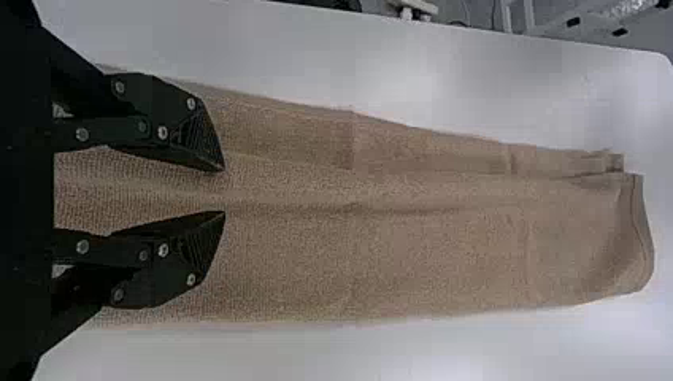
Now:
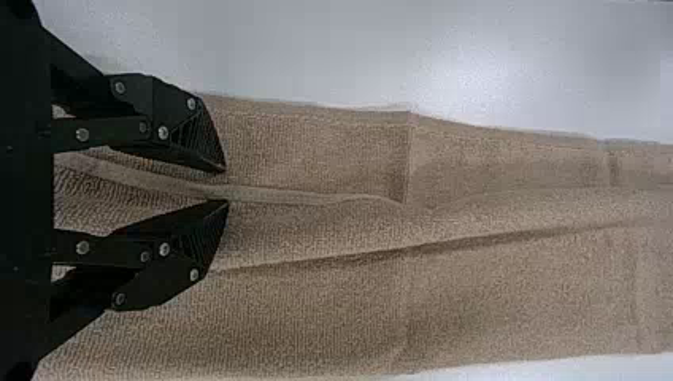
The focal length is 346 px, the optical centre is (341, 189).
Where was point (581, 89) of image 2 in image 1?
[488, 104]
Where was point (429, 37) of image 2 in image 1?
[368, 57]
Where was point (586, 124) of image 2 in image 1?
[492, 132]
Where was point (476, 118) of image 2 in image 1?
[407, 125]
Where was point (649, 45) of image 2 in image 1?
[537, 71]
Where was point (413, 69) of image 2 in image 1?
[355, 83]
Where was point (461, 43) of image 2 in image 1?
[394, 63]
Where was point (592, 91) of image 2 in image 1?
[497, 105]
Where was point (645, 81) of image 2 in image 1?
[535, 99]
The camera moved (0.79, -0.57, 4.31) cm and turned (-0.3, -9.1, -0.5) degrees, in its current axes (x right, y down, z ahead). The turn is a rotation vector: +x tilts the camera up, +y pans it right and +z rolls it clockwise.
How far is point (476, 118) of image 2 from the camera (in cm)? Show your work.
Match in image 1: (407, 125)
Lens distortion: small
Without the rotation = (407, 125) rotated by (0.3, 9.1, 0.5) degrees = (467, 121)
Shift in x = 467 - 476 = -9 px, too small to triangulate
Depth by eye ≈ 25.8 cm
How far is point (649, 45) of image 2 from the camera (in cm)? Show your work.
Match in image 1: (537, 71)
Lens distortion: small
Without the rotation = (537, 71) rotated by (0.3, 9.1, 0.5) degrees = (619, 58)
Shift in x = 619 - 649 = -30 px
Pixels from centre = 619 - 341 = 278 px
Depth = (focal length × move right - pixels from centre × move ahead) / shift = (346 × 0.79 - 278 × 4.31) / (-30) = (273.34 - 1198.18) / (-30) = -924.84 / (-30) = 30.8 cm
